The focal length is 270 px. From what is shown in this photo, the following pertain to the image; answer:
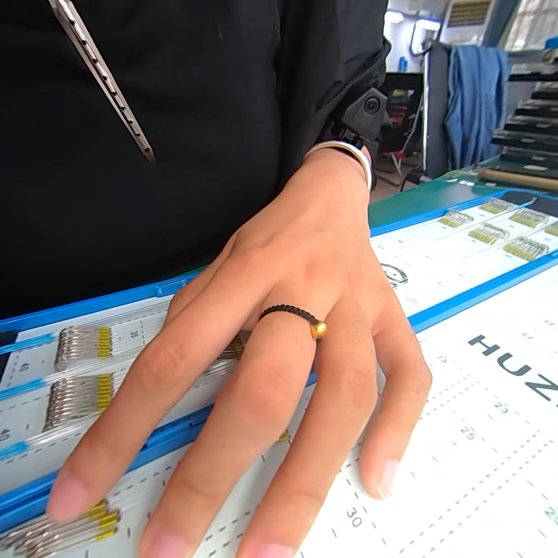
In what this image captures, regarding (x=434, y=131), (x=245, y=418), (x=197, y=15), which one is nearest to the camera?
(x=245, y=418)

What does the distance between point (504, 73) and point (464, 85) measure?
11.4 centimetres

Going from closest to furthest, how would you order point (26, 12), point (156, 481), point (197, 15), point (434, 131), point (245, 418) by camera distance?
point (245, 418)
point (156, 481)
point (26, 12)
point (197, 15)
point (434, 131)

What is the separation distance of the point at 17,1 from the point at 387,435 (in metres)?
0.208

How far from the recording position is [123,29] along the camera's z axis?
12.5 centimetres

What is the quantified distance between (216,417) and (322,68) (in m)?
0.220

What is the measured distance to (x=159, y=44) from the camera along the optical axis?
0.444ft

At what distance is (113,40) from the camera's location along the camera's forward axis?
0.408ft

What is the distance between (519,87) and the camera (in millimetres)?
692

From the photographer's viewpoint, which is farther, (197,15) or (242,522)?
(197,15)

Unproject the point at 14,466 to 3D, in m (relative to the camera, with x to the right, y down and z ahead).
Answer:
(-0.085, 0.060, 0.087)

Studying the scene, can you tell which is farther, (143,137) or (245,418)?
(143,137)

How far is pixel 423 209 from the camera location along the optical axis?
0.374m

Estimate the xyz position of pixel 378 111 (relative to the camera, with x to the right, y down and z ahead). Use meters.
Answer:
(0.075, -0.126, 0.203)

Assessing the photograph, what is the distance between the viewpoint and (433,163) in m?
0.744

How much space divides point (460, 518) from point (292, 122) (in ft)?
0.769

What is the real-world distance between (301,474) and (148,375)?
0.157 ft

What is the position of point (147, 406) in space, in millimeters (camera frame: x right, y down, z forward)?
(-36, 35, 74)

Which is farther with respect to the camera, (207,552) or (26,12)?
(26,12)

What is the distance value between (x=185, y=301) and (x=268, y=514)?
7.9 cm

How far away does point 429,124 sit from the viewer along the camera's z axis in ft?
2.324

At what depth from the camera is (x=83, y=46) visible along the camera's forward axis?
0.119 meters

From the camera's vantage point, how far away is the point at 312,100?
0.648 ft
